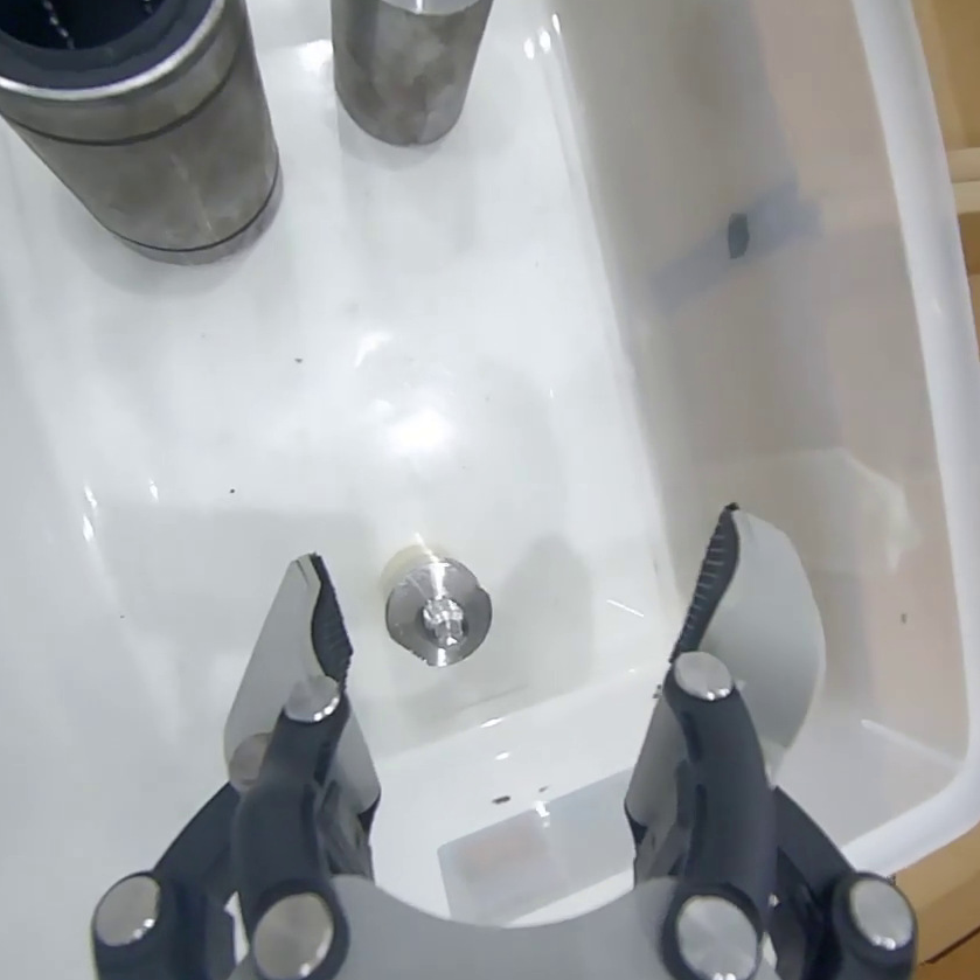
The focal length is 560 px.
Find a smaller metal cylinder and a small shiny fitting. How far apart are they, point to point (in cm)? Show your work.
Smaller metal cylinder: pixel (410, 47), depth ≈ 12.1 cm
Small shiny fitting: pixel (436, 621), depth ≈ 15.6 cm
Difference in the image plane ≈ 13.4 cm
Depth difference = 15.6 − 12.1 = 3.5 cm
Straight-line distance = √(difference in the image plane² + depth difference²) = √(13.4² + 3.5²) = 13.8 cm
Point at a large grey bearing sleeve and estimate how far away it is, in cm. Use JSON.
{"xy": [112, 102], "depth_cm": 8.7}
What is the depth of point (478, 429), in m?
0.171
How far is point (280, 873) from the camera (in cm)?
6.4
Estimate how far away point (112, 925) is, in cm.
6.5
